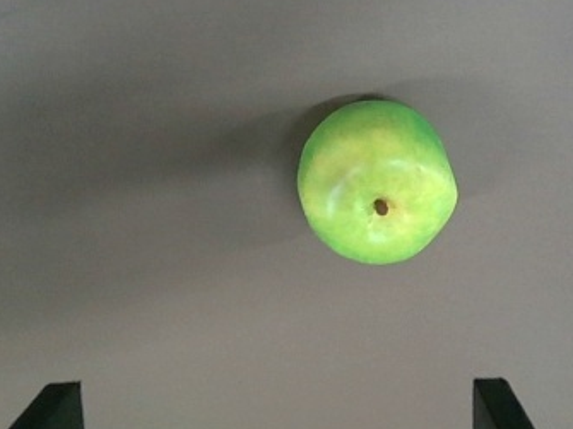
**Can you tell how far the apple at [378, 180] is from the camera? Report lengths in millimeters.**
317 millimeters

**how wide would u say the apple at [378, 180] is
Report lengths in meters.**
0.077 meters

